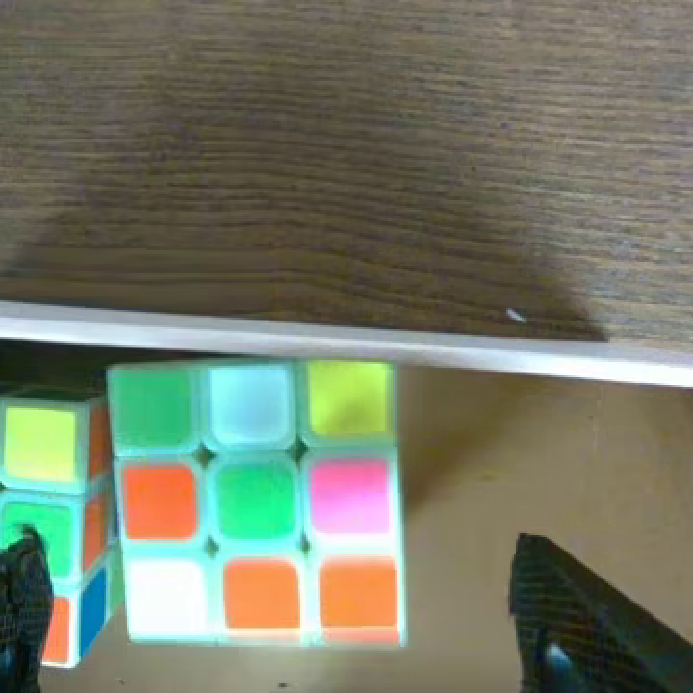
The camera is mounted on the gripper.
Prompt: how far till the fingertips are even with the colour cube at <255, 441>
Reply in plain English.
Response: For the fingertips to be even with the colour cube at <255, 441>, the arm must advance 0.031 m.

